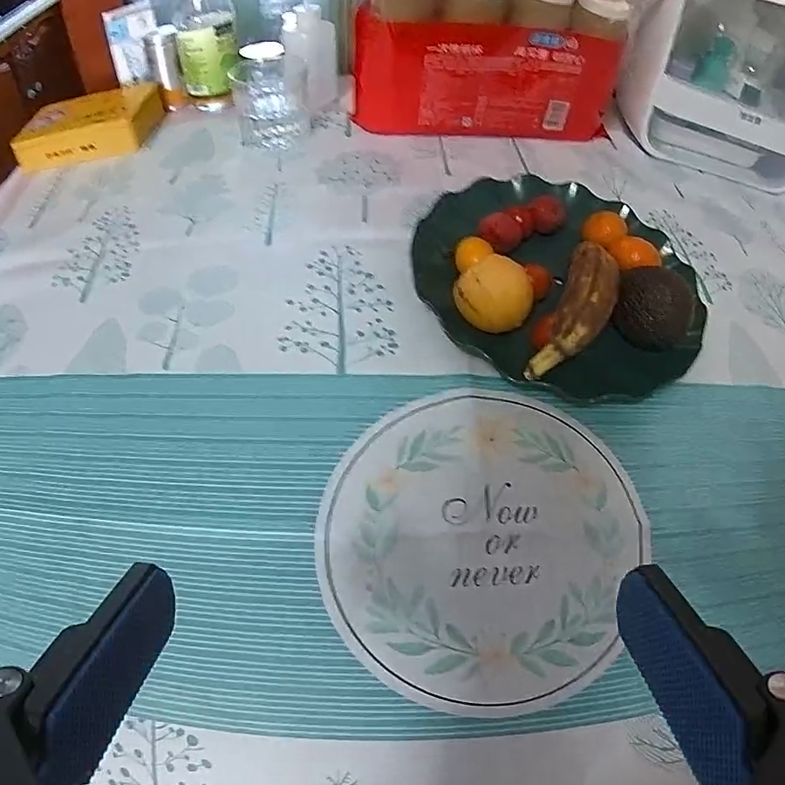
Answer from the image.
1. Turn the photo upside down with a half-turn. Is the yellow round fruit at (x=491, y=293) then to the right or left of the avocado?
Right
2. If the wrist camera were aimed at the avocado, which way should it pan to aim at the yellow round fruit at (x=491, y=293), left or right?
Left
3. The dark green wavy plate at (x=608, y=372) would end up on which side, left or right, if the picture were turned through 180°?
Left
